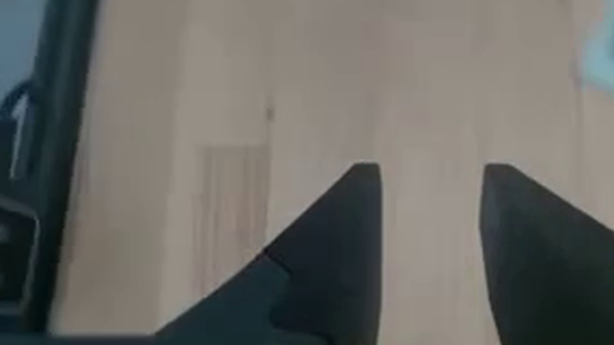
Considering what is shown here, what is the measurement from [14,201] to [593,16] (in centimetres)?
26.5

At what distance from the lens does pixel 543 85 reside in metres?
0.298

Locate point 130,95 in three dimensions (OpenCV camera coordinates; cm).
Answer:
(-8.3, -3.7, 33.8)

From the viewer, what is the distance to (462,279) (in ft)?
0.936

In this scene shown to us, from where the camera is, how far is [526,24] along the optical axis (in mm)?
307

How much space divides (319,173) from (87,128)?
0.378 feet

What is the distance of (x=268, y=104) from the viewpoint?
322 mm

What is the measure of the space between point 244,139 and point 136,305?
0.084 meters

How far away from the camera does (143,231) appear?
0.318 m

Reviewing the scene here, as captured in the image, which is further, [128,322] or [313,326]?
[128,322]

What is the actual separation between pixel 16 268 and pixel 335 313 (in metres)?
0.259

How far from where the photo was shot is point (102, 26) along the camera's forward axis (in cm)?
35.2

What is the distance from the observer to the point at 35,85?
34.6cm

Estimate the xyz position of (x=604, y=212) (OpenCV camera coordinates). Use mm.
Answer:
(122, 16, 280)

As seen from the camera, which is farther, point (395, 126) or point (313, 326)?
point (395, 126)

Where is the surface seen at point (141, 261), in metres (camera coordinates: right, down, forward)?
(-0.071, 0.038, 0.315)

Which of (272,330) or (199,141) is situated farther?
(199,141)

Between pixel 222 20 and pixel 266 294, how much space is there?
284 mm

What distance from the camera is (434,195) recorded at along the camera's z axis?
296 mm

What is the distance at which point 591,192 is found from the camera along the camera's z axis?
0.929ft

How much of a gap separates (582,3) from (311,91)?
0.131m
